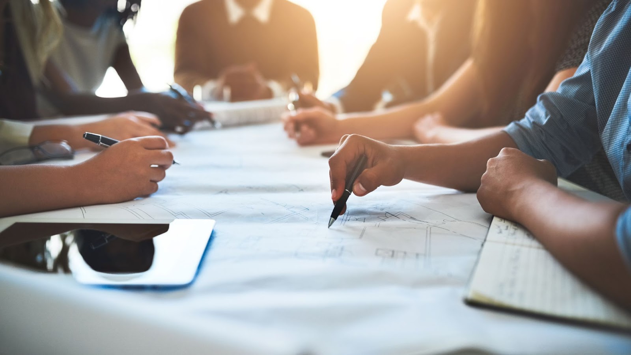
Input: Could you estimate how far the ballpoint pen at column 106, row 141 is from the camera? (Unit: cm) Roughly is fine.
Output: about 65 cm
